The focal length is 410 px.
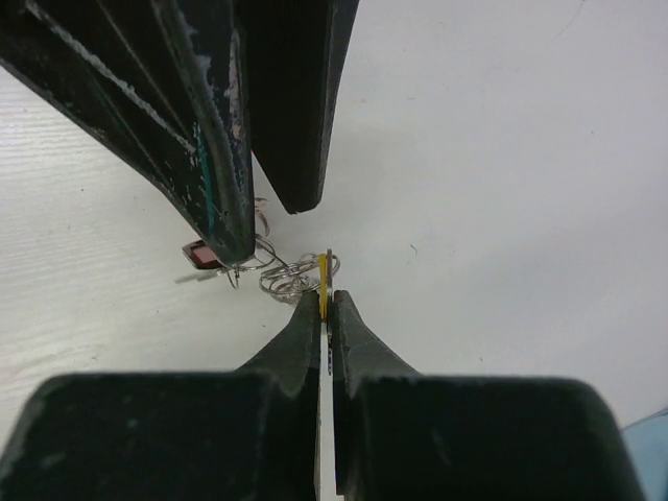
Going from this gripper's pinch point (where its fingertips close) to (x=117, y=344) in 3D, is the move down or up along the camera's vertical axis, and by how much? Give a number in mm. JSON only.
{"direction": "down", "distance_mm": 41}

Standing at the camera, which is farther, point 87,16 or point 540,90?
point 540,90

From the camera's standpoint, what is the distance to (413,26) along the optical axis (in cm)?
32.8

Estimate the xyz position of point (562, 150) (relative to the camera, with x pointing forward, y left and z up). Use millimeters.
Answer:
(401, -226, 100)

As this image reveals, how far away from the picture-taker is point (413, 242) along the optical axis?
1.103ft

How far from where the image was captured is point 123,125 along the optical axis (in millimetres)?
102

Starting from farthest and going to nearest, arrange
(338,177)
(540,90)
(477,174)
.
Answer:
(540,90) → (477,174) → (338,177)

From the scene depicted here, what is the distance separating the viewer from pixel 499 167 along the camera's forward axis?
0.370 meters

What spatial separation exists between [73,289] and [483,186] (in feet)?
1.065

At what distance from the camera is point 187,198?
0.347 ft

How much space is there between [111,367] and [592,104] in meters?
0.491

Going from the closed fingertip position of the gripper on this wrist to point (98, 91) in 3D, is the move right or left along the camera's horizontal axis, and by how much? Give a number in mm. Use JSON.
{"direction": "left", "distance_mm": 56}

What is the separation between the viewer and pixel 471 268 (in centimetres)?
36.1

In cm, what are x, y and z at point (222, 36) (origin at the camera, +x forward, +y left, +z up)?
(7.1, 2.0, 3.8)

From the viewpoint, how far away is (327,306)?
123 millimetres

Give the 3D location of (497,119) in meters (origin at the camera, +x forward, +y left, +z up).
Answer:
(0.367, -0.148, 0.120)

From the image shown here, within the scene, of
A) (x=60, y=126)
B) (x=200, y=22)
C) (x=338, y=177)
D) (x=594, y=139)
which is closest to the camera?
(x=200, y=22)

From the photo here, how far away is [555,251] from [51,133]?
0.426 m

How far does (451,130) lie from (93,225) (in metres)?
0.280

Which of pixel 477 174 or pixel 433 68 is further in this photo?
pixel 477 174

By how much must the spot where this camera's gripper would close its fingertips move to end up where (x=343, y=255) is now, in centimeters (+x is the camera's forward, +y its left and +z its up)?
(16.2, -0.9, 1.4)

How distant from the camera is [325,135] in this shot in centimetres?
11.5

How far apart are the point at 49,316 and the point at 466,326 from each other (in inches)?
12.28

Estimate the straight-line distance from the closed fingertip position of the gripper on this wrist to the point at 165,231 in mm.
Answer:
158

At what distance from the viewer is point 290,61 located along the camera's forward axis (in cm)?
10.5

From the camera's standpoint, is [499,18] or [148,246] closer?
[148,246]
